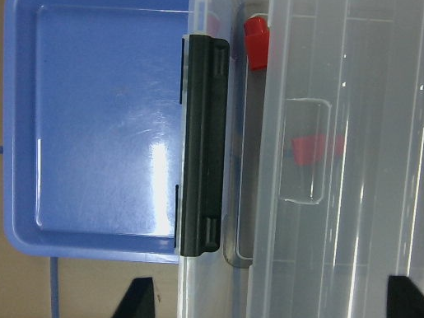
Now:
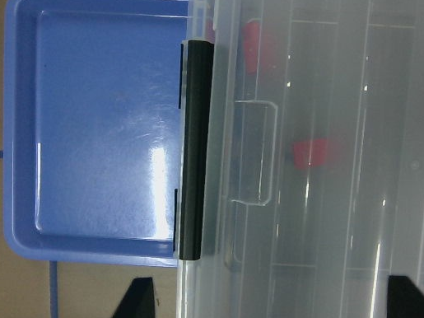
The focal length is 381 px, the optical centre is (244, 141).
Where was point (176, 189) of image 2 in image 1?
[177, 185]
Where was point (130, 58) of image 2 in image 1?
[131, 53]
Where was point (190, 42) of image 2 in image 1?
[191, 36]
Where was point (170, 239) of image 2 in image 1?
[171, 235]
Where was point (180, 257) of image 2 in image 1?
[181, 253]
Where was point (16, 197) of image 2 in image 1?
[16, 193]
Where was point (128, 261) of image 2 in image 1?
[129, 257]
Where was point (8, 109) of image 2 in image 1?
[8, 104]
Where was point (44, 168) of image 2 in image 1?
[44, 164]
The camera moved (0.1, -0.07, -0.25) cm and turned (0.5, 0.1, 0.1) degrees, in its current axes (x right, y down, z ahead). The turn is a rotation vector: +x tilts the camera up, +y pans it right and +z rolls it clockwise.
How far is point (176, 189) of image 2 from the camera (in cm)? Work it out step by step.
Same point in image 1: (177, 185)
Lens distortion: small
With the camera's turn undone = (177, 185) rotated by (-0.5, -0.1, -0.1) degrees = (176, 189)
Disparity in x = 176 - 176 = 0 px, too small to triangulate
Estimated depth: about 32.2 cm
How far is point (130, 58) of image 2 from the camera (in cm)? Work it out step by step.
Same point in image 1: (131, 53)
Lens distortion: small
With the camera's turn undone = (131, 53) rotated by (-0.5, -0.1, -0.1) degrees = (130, 57)
Disparity in y = 57 - 58 = -1 px, too small to triangulate
Estimated depth: about 47.4 cm
